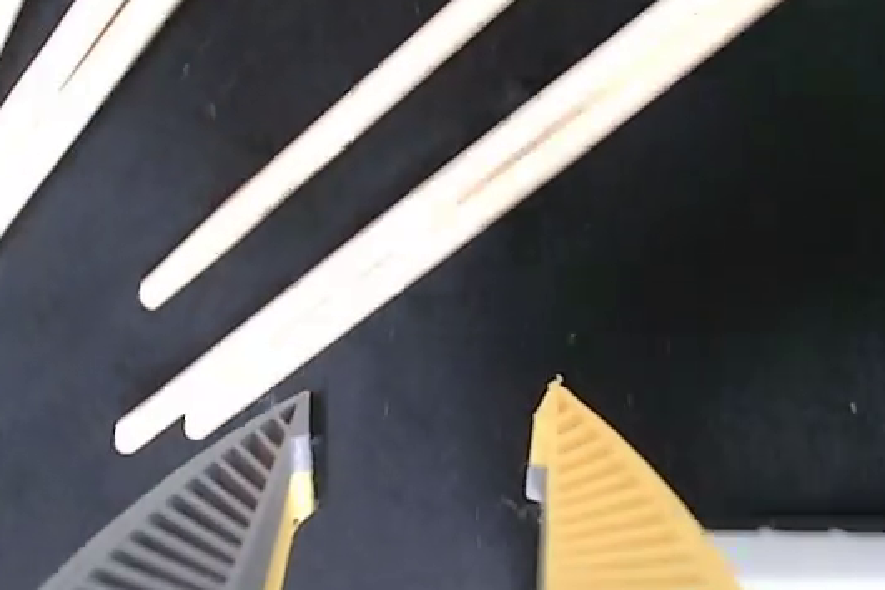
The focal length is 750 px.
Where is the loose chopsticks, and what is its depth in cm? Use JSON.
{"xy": [513, 191], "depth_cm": 13.7}
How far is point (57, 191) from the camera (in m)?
0.14
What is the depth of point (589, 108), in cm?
13.1
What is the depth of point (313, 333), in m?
0.15
